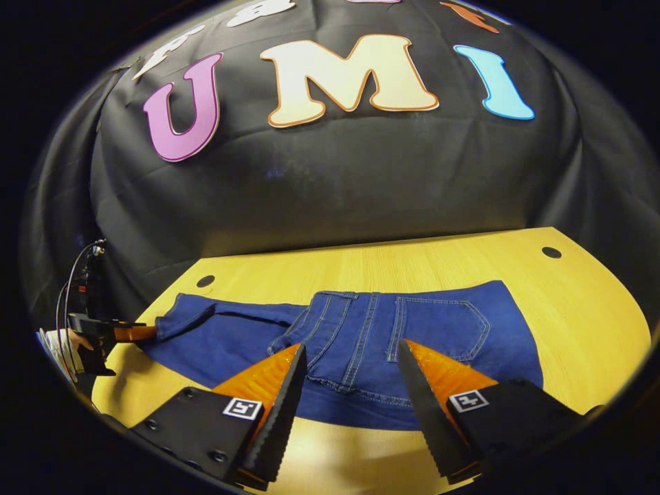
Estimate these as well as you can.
> Let me know the depth of the jeans @ (382, 344). Use m. No need to be exact.
0.24 metres
> Point (210, 254) is it farther from camera than point (421, 113)? (yes/no)
Yes
> Check whether the distance from the camera to point (195, 251) is below 2 metres. (yes/no)
Yes
> Taking point (412, 99) as the closer one, how much farther is point (238, 135)? Use m. No need to be exact.
0.07 metres
